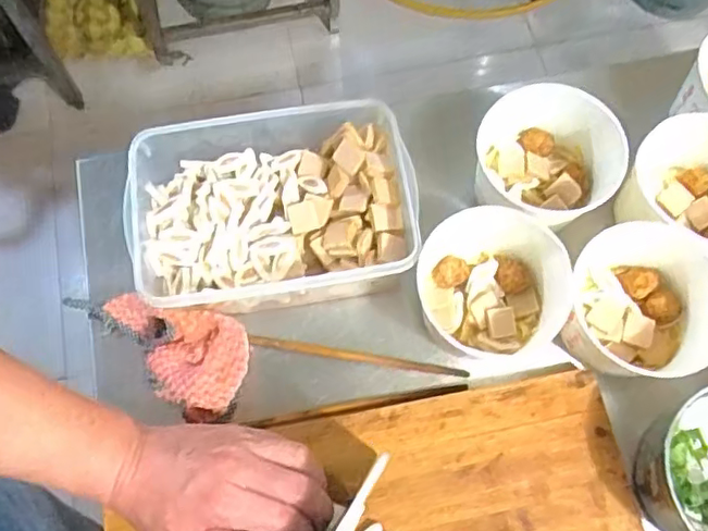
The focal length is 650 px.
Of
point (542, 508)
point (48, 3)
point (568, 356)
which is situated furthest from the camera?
point (48, 3)

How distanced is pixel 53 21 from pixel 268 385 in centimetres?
141.4

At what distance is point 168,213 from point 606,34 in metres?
1.41

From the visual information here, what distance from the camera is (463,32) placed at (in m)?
1.67

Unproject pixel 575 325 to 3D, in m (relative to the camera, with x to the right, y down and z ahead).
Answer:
(0.177, 0.048, 0.518)

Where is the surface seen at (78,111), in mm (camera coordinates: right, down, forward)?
(-666, -372, 1569)

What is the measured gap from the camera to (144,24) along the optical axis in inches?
63.03

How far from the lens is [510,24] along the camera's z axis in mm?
1630

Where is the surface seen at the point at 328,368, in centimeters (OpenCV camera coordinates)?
(-2.2, 8.9, 55.8)

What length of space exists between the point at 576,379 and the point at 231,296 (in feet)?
0.94

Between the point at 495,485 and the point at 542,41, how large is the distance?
1.40m

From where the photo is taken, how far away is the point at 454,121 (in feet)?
2.16

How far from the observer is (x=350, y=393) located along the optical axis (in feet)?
1.82

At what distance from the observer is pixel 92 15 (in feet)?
5.16

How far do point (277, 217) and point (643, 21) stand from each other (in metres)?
1.36

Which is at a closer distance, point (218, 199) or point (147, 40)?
point (218, 199)

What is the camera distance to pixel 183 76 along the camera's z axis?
1.69 metres

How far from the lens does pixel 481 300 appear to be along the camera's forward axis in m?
0.54

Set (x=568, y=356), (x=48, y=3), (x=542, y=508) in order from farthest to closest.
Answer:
(x=48, y=3), (x=568, y=356), (x=542, y=508)

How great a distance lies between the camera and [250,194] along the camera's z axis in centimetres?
56.3

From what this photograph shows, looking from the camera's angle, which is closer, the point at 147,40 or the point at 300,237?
the point at 300,237

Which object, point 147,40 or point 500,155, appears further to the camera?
point 147,40

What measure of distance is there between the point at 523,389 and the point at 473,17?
135.0 cm
